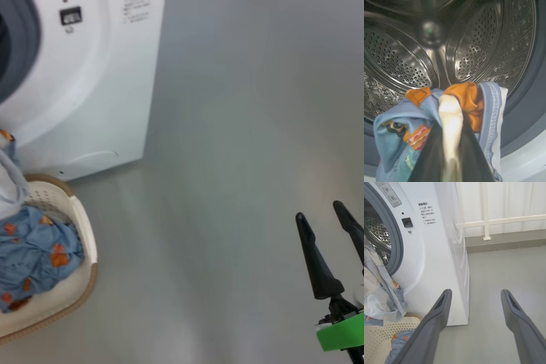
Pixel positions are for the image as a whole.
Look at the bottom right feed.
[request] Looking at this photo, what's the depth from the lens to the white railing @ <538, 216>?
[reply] 90.5 centimeters
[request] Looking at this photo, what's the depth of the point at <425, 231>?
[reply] 30.6 centimeters
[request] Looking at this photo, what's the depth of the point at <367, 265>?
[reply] 37.9 centimeters
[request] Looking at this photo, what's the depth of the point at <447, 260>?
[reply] 34.5 centimeters
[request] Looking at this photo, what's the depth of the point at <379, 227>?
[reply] 66.9 centimeters
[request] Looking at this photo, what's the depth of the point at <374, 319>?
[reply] 40.2 centimeters
